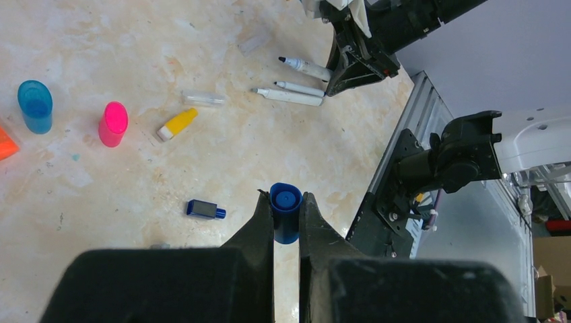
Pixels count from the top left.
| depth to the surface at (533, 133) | 0.324 metres |
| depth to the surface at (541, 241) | 3.163 metres |
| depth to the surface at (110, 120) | 0.207 metres |
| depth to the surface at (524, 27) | 0.521 metres |
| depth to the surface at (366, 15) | 0.296 metres |
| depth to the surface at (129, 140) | 0.241 metres |
